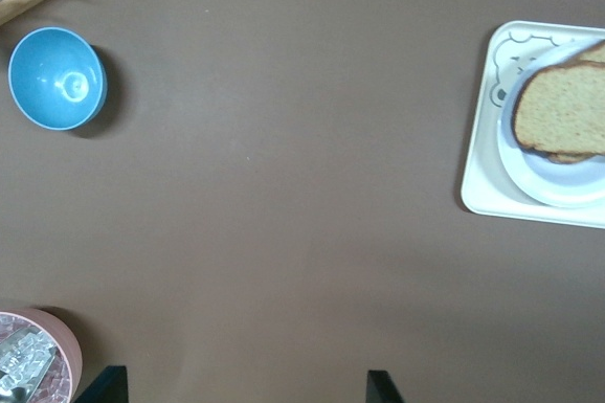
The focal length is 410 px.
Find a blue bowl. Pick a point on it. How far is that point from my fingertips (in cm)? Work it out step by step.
Where the fingertips would meet: at (247, 390), depth ≈ 16.4 cm
Blue bowl: at (57, 72), depth ≈ 58.6 cm
Forward = object depth − fingertip depth = 58.6 − 16.4 = 42.2 cm
Right of the fingertips ≈ -30.5 cm
Down from the fingertips ≈ -30.2 cm
Distance = √(forward² + right² + down²) = √(42.2² + (-30.5)² + (-30.2)²) = 60.2 cm
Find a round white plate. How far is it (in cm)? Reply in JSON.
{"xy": [566, 185], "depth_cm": 59.0}
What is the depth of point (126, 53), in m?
0.594
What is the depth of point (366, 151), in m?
0.599
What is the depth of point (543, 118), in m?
0.519
